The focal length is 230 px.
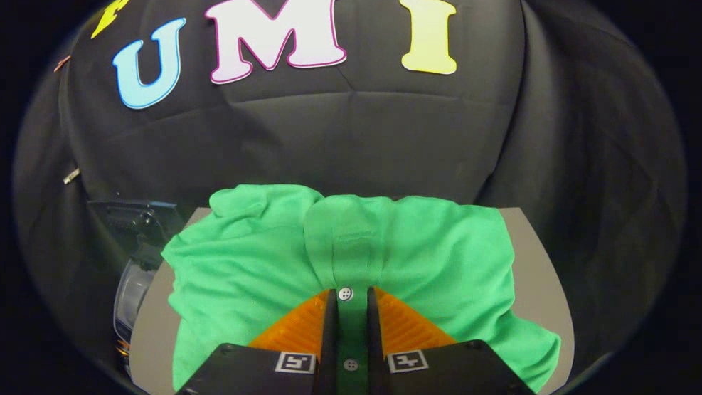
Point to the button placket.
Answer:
[351,340]

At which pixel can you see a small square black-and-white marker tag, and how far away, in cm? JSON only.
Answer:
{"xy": [295, 362], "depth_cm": 6.1}

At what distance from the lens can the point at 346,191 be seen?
0.746 metres

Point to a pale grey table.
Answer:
(536, 265)

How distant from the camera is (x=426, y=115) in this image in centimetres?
60.3

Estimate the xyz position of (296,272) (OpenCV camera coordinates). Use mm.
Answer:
(-39, 61, 157)

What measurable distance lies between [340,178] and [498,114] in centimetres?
56.7

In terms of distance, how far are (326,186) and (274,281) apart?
0.586 meters

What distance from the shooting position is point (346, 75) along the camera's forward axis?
1.687ft

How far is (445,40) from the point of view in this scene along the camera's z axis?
446 millimetres

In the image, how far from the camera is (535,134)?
1.644 feet

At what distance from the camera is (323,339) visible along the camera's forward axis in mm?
84

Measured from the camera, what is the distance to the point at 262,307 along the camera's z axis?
13.3 centimetres

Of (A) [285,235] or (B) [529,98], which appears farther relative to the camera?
(B) [529,98]

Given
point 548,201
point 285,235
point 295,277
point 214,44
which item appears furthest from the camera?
point 548,201

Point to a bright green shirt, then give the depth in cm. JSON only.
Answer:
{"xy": [262, 265], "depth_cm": 15.7}

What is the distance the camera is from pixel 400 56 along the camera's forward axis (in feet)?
1.595

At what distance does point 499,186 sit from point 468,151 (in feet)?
0.611

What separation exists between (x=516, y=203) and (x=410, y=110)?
0.512 metres

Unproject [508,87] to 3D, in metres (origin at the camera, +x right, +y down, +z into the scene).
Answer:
(0.479, -0.387, 0.513)

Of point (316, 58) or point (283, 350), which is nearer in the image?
point (283, 350)
